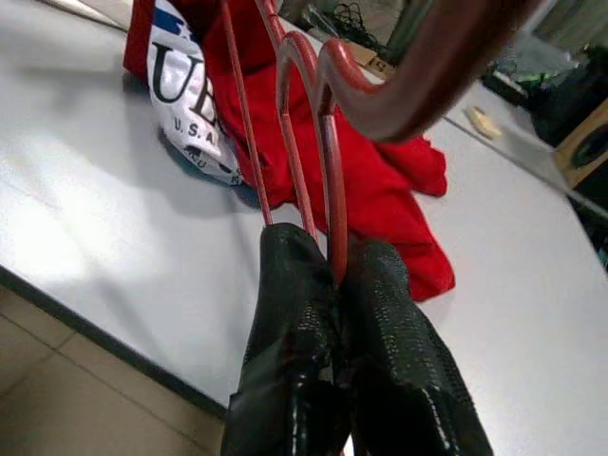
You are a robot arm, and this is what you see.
### how far is the point at <117, 347> from the point at <448, 275> in real life
Answer in meters. Return JSON.
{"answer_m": 0.232}

### What is the distance between the camera and the point at <100, 30> (meters)? Return JSON.
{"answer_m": 0.398}

### distance camera the point at <104, 203>
Answer in meters. Return JSON.
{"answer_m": 0.245}

### If you measured from the camera, would the point at <117, 347> or the point at <203, 189> be closer? Return JSON.
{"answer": "point at <117, 347>"}

### Which of the point at <448, 275> or the point at <160, 251> is the shorter distance from the camera? Return JSON.
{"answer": "point at <160, 251>"}

### How far does the point at <18, 131> lie from the point of view of this shot (meters)? Return JSON.
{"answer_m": 0.256}

### I need the actual distance from the point at <203, 189> to the point at <18, 131>, not the on-screen one. Answer in meters. Return JSON.
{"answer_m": 0.126}

